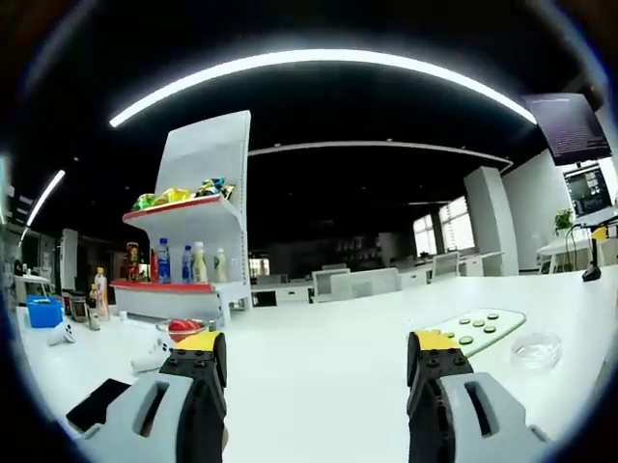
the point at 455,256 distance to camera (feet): 7.7
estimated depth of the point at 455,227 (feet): 14.6
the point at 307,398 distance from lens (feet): 0.8
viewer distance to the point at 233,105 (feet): 6.7
